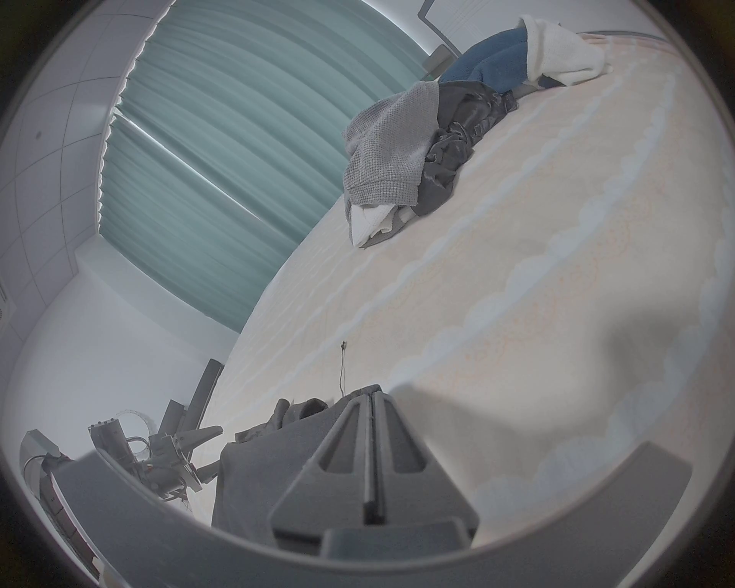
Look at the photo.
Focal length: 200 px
Depth check: is the surface at (x=534, y=264) in front of the surface at (x=244, y=402) from the camera's point of view? Format: JSON Answer: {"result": true}
Estimate the distance from the camera to the surface at (x=269, y=252). Give it in cm. Format: JSON Answer: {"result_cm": 164.3}
In this picture, how far from the camera is the surface at (x=428, y=344) in cm? Format: JSON Answer: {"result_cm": 11.1}
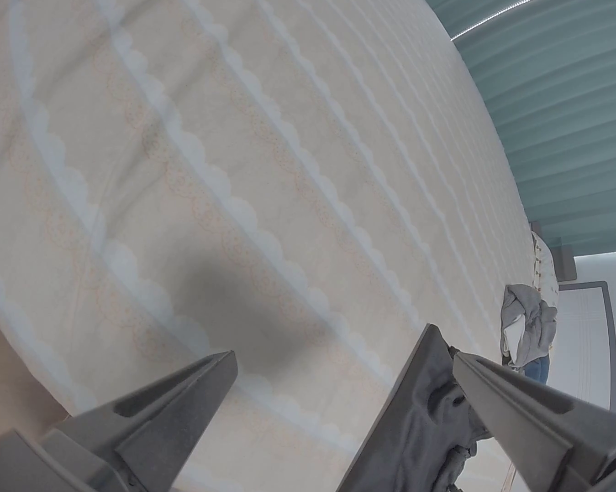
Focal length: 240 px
Depth check: is the surface at (x=277, y=210) in front of the surface at (x=553, y=231) from the camera's point of view? Format: JSON Answer: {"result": true}
Estimate the distance from the camera to the surface at (x=264, y=52). Give it in cm. Format: JSON Answer: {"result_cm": 18.2}
In this picture, how far from the camera is the surface at (x=326, y=269) in cm? Format: JSON Answer: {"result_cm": 19.2}
